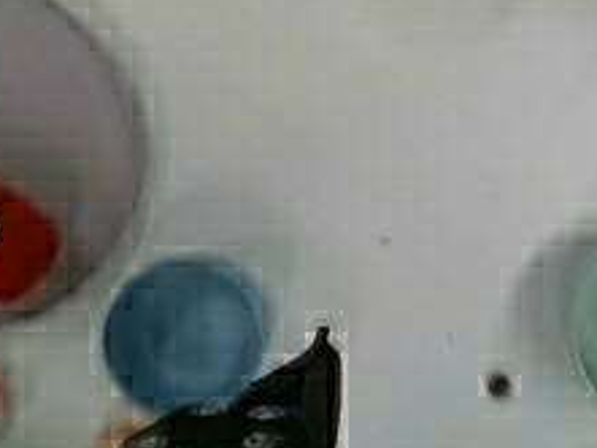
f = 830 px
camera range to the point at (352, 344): 545 mm
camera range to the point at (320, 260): 557 mm
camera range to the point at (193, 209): 566 mm
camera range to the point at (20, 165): 560 mm
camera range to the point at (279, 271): 558 mm
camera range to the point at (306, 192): 560 mm
